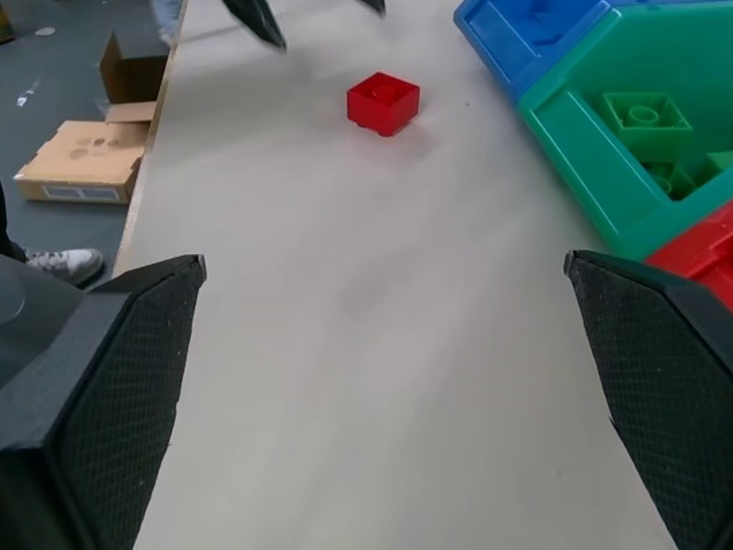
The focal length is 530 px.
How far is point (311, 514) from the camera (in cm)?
16.1
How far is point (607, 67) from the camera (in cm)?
25.1
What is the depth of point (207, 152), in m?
0.290
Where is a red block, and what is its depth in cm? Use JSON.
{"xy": [381, 102], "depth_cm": 29.2}
